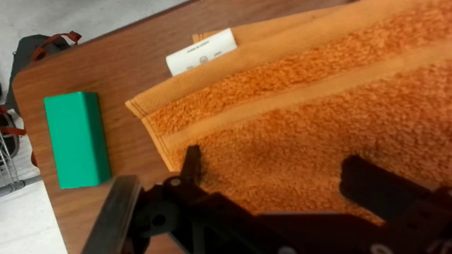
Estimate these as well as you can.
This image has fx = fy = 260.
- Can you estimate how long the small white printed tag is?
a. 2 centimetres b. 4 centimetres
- b
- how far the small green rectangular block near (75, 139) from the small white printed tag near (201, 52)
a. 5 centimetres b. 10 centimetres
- b
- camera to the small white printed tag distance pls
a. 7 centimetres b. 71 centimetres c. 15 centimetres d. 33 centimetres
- c
